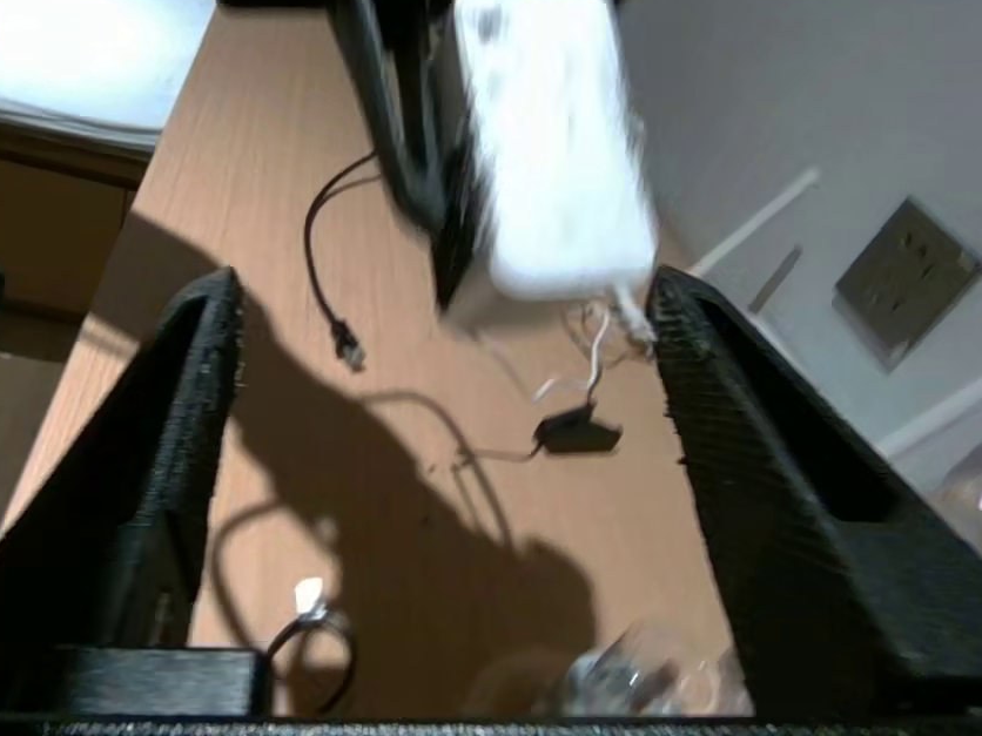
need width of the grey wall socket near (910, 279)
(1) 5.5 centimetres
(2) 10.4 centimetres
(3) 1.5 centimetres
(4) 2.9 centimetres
(2)
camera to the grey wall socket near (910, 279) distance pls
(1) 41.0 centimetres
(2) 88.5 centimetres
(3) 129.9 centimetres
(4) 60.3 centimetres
(4)
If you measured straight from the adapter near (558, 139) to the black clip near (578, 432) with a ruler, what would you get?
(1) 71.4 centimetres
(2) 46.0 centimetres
(2)
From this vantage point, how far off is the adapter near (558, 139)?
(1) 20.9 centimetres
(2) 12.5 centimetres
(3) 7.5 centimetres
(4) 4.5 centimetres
(2)
